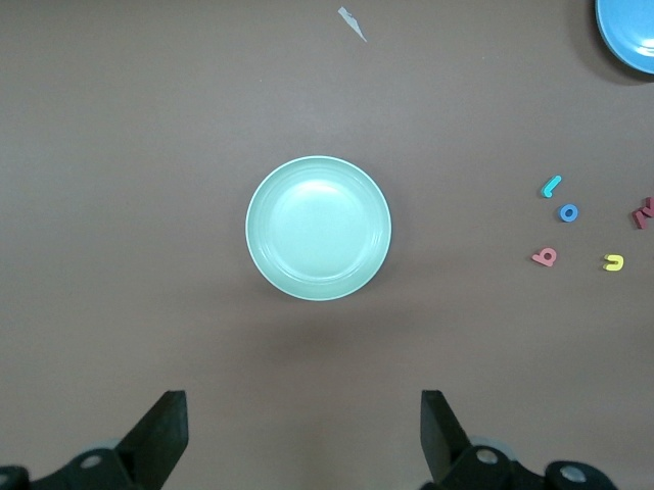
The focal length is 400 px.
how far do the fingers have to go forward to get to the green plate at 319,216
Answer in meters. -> 0.40 m in the pointing direction.
